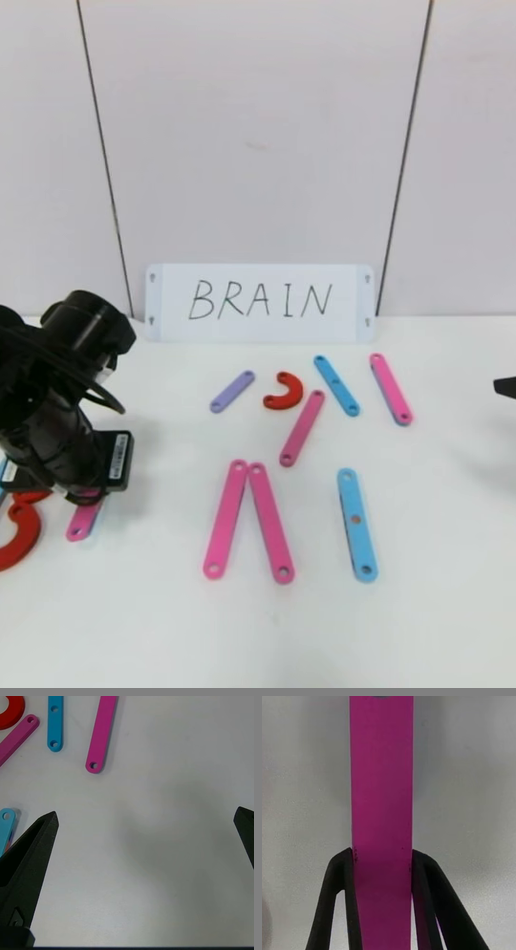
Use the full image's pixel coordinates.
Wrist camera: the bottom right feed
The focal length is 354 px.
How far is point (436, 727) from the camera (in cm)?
12.5
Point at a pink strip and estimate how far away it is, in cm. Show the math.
Location: (380, 846)
Opposite edges: (353, 858), (412, 858)
Apparent size = 412 - 353 = 59 px
True size: about 1.9 cm
Depth = focal length * true size / apparent size = 354 * 1.9 / 59 = 11.4 cm
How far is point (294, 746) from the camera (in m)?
0.127
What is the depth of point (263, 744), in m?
0.126
